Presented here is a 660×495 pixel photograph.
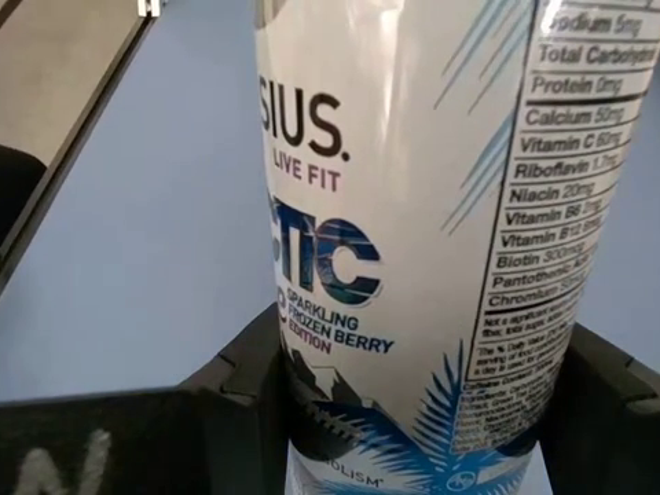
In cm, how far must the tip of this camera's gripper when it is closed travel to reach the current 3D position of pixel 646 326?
15.9

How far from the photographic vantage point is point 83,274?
267 millimetres

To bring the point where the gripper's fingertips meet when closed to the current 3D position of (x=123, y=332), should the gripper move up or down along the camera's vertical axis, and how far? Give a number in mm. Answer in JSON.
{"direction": "down", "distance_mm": 25}

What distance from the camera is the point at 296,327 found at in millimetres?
75

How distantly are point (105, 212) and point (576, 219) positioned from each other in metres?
0.286

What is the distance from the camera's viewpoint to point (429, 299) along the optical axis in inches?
2.39

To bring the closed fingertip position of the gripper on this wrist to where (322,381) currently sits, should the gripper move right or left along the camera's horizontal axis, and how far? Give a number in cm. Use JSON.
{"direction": "left", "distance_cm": 2.3}

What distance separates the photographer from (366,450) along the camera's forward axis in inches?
2.94

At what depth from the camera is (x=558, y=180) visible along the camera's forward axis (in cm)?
5.5

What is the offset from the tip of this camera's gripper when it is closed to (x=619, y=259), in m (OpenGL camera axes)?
(0.128, 0.013, -0.108)

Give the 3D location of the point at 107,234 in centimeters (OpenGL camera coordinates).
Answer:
(-13.1, 0.8, -27.8)

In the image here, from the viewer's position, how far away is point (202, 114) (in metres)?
0.315

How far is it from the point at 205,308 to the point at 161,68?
8.11 inches

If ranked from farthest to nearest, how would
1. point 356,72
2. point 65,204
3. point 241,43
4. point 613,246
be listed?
point 241,43 > point 65,204 > point 613,246 > point 356,72

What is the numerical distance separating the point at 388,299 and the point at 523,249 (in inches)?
0.77

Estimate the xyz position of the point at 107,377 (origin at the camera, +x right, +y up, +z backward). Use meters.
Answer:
(-0.110, -0.065, -0.233)

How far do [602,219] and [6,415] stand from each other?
7.4 centimetres

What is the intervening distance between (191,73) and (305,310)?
0.316 m

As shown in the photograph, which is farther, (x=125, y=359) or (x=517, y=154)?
(x=125, y=359)

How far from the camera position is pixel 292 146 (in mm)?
62

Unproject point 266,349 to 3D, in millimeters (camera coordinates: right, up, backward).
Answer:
(-11, -18, -80)

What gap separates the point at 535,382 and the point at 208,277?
207 mm

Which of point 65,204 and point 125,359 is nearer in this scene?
point 125,359

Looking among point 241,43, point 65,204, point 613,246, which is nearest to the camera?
point 613,246

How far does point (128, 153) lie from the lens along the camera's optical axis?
0.309 metres

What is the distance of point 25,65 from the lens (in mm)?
1784

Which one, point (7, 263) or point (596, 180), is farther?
point (7, 263)
